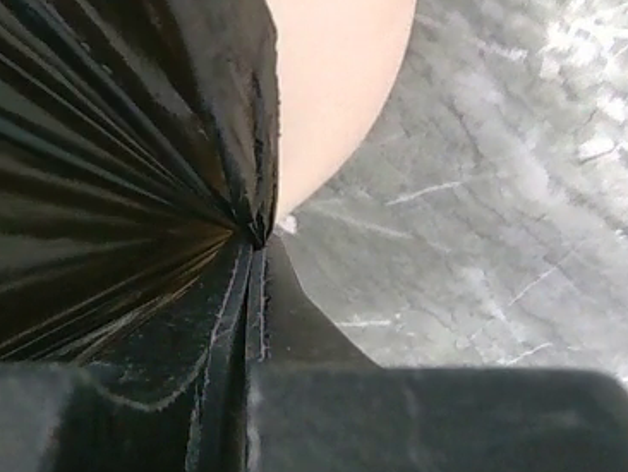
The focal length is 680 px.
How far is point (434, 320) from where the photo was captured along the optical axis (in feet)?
0.881

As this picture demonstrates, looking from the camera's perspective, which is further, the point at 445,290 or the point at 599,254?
the point at 445,290

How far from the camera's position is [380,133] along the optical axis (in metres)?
0.250

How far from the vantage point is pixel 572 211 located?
224 mm

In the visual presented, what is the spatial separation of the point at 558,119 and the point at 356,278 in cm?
10.5

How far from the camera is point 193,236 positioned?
6.00 inches

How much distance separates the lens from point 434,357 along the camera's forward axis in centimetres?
27.5

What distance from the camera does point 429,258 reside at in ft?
0.849

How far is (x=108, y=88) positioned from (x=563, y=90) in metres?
0.142

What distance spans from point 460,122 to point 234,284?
14.4cm

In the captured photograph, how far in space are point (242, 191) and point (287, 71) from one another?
3.6 centimetres

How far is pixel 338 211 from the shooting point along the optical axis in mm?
273

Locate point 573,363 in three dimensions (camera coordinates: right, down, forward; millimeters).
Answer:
(90, 44, 245)

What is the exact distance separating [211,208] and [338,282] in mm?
141

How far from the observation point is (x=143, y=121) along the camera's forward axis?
141mm

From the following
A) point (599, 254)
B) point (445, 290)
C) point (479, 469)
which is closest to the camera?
point (479, 469)

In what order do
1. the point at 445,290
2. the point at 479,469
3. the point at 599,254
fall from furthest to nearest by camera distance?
the point at 445,290
the point at 599,254
the point at 479,469

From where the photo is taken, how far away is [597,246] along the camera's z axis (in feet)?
0.737

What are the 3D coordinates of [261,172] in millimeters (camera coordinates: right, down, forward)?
(-12, -14, 149)

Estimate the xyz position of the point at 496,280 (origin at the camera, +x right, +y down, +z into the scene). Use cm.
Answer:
(6.5, 1.5, 24.8)

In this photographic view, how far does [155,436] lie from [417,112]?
0.206 metres

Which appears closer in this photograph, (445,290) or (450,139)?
(450,139)
